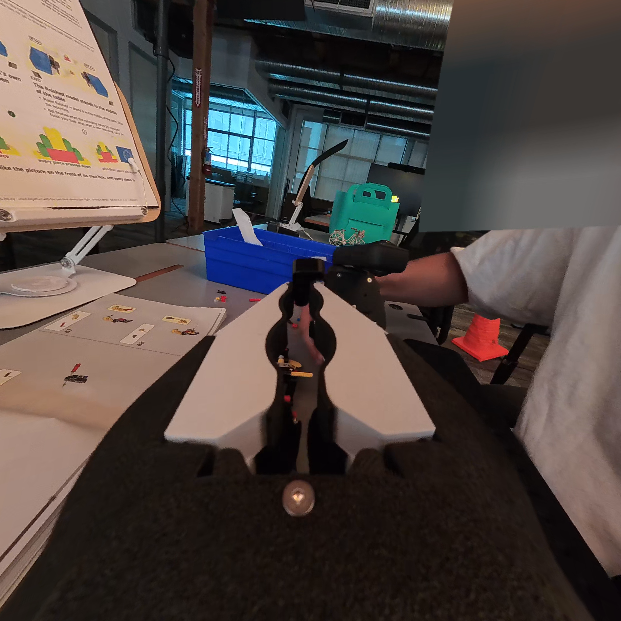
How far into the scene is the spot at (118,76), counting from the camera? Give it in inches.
Looks like 152.7 inches.
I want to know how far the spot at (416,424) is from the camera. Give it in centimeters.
It's about 6.7 centimeters away.
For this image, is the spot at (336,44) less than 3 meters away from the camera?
No
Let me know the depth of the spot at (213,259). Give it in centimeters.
I'd say 56.7 centimeters.
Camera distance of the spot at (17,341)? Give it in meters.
Depth: 0.295 meters.
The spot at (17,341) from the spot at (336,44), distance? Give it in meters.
Somewhere around 5.877 meters.
